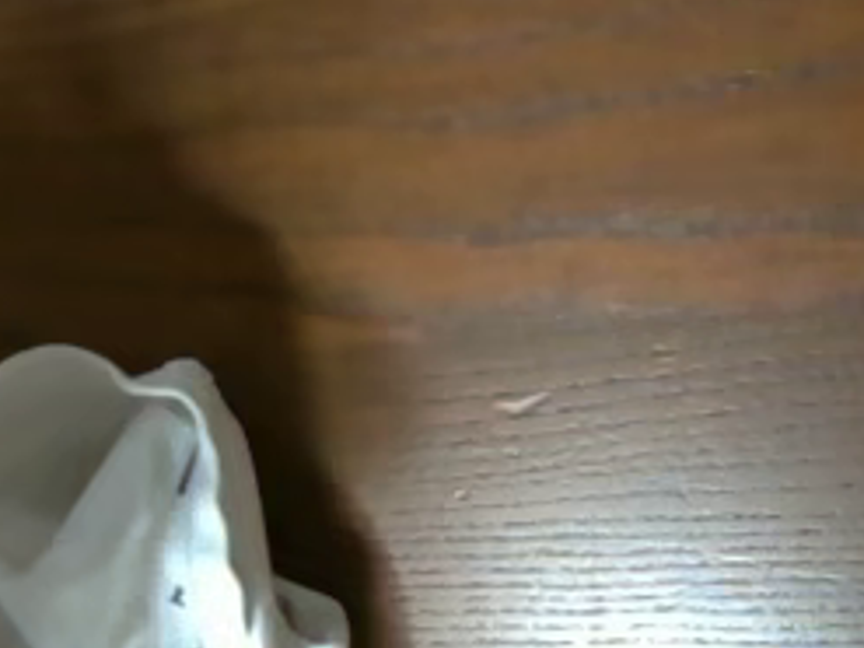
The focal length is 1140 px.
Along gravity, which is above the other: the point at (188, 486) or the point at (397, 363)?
The point at (188, 486).

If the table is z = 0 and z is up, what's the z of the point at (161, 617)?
About 1.8 in.

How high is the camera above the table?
About 9.5 in.

